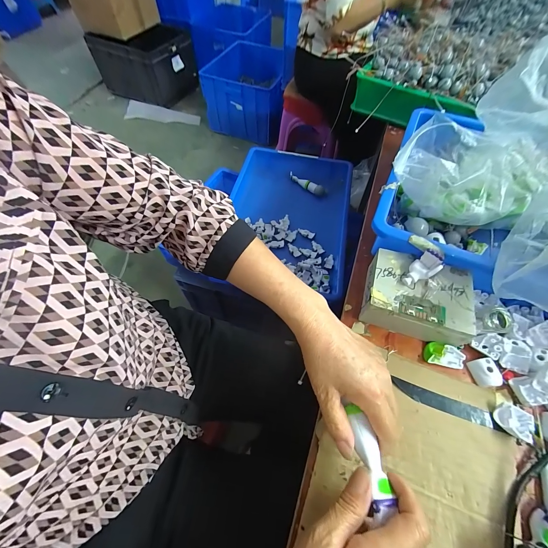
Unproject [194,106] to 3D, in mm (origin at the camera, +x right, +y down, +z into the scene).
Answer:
(-615, -1296, 1995)

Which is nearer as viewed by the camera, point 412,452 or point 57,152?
point 57,152

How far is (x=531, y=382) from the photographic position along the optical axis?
0.981ft

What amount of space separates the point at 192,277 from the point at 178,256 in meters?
0.588

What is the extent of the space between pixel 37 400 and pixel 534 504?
437 millimetres

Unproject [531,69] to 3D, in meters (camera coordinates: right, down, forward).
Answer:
(0.326, -0.258, 0.325)

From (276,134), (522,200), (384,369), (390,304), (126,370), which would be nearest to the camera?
(126,370)

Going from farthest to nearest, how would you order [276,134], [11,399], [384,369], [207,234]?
[276,134] > [207,234] > [384,369] > [11,399]

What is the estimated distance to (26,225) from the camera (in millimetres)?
157

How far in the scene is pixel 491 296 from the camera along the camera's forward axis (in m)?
0.361

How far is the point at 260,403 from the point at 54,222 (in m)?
0.383

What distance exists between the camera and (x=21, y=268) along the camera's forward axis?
0.479 feet

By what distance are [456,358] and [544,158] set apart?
0.290 meters

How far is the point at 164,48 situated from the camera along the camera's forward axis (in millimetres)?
1834

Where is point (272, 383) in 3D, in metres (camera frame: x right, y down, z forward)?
(-0.003, 0.186, 0.440)

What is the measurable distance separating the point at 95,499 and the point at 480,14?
175.2 centimetres

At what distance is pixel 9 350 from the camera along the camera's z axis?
153mm

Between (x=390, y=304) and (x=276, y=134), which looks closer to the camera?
(x=390, y=304)

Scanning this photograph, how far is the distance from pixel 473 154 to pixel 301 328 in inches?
15.31

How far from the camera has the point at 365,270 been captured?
40.2 cm

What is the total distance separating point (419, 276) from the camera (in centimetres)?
32.2

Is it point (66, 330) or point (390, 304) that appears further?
point (390, 304)

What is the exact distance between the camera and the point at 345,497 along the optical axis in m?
0.200
